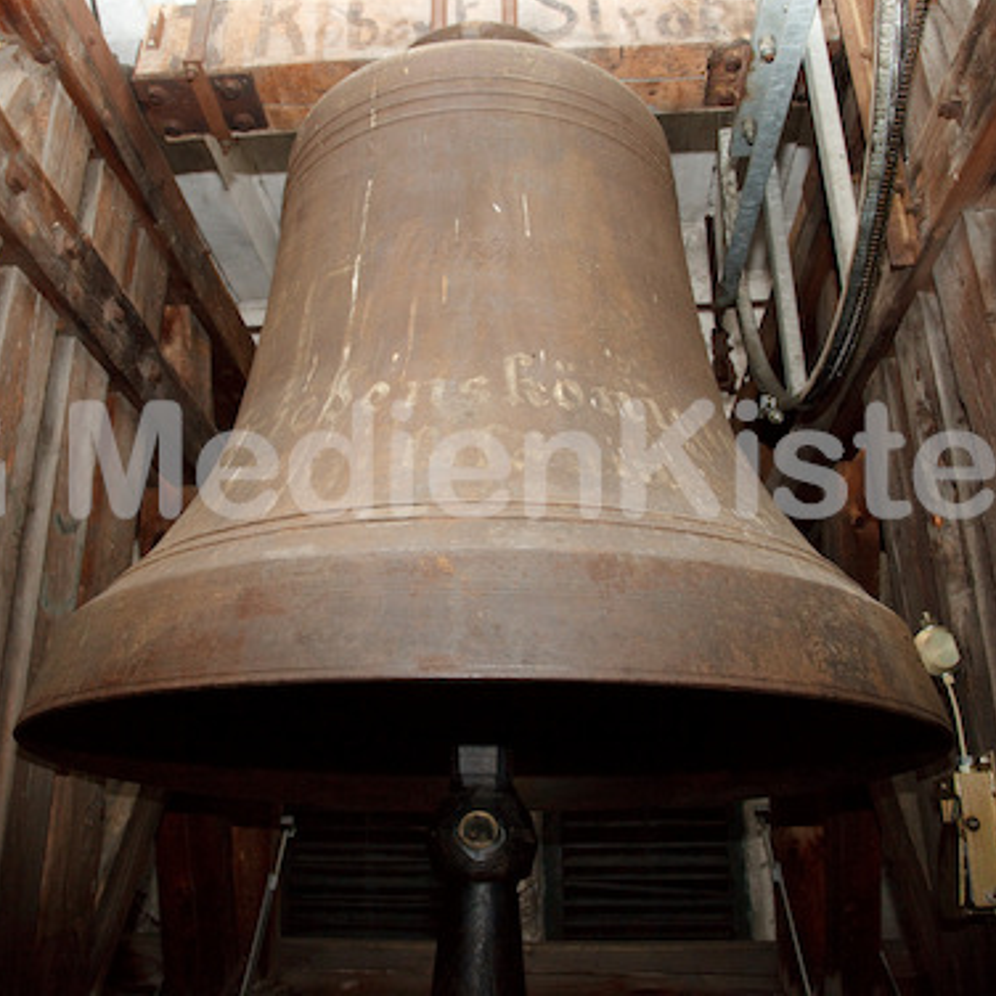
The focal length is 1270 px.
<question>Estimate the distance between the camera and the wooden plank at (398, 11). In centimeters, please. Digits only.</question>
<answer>249</answer>
